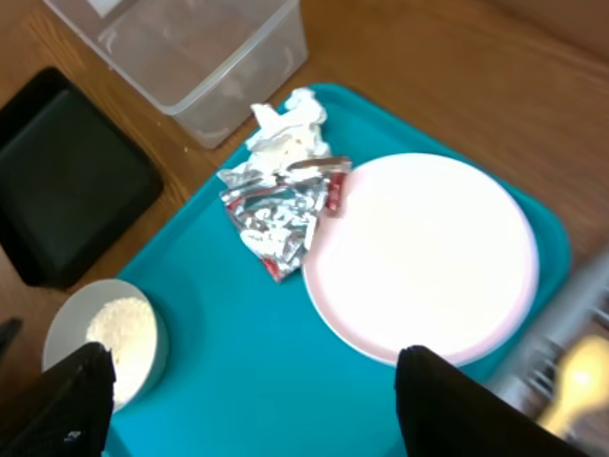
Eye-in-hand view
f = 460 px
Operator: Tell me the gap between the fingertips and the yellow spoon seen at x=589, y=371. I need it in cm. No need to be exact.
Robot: 31 centimeters
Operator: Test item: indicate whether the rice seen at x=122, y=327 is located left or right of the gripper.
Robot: left
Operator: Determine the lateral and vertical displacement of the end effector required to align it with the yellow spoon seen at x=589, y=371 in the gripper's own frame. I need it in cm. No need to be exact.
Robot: right 22 centimeters, down 15 centimeters
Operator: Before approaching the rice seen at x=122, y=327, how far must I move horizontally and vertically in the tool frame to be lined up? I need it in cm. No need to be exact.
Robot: left 13 centimeters, down 23 centimeters
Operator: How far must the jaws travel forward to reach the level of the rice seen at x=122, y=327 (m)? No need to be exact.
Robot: 0.29 meters
